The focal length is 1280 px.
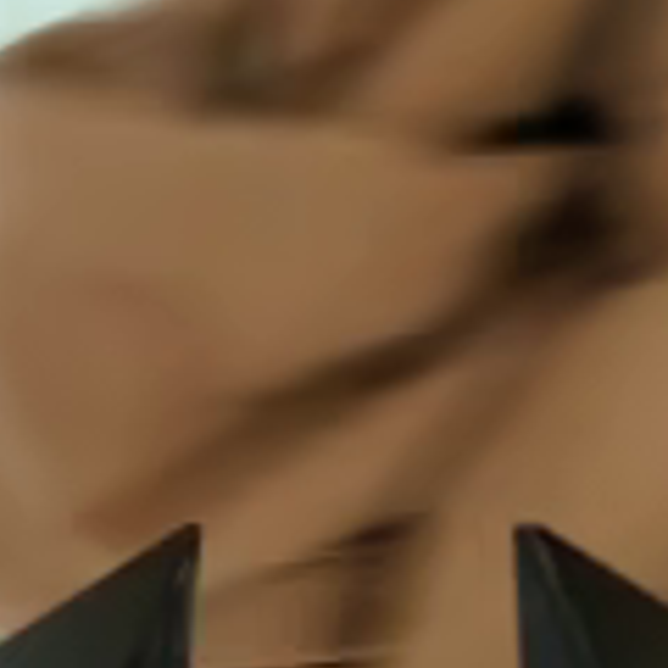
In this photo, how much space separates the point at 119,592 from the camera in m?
0.17

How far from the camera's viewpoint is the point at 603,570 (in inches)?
6.90

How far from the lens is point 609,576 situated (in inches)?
6.82

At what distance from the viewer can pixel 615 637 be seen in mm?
152
